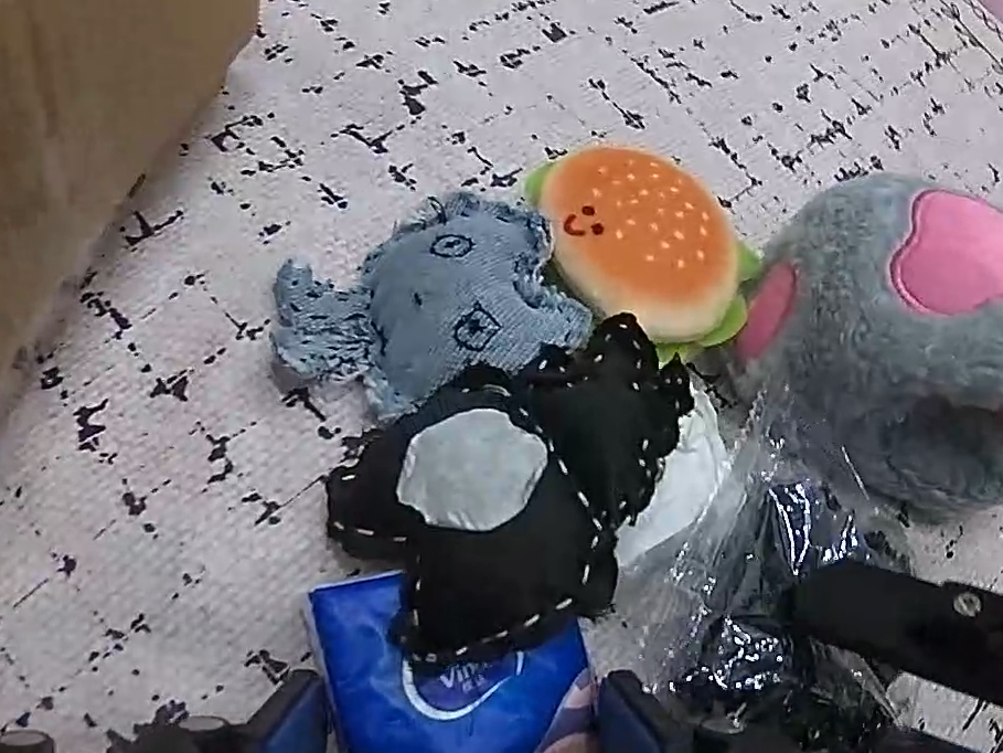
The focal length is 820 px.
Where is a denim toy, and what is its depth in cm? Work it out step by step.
Location: (430, 298)
Edge pixels: (273, 367), (550, 252)
Apparent size = √((550 - 273)² + (367 - 252)²) = 300 px
Physical size ≈ 6.7 cm
Distance = focal length · physical size / apparent size = 820 · 6.7 / 300 = 18.3 cm
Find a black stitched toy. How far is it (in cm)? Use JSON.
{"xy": [508, 497], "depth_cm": 13.2}
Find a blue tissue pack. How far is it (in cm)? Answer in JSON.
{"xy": [486, 751], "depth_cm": 13.1}
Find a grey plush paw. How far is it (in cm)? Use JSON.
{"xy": [916, 342], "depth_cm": 14.9}
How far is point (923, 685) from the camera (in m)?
0.18
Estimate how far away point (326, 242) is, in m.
0.19
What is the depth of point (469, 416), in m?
0.14
